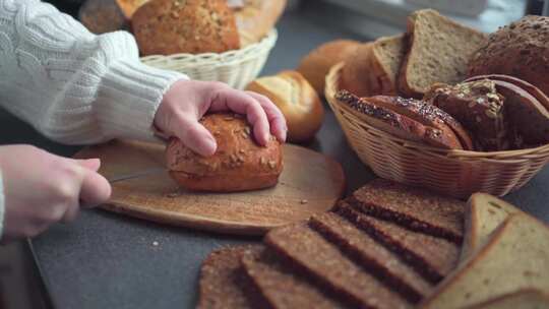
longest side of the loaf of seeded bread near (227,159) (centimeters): 10.5
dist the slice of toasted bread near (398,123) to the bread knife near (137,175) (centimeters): 25.9
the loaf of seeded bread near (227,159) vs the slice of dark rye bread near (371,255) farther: loaf of seeded bread
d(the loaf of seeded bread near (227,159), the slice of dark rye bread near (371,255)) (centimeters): 18.3
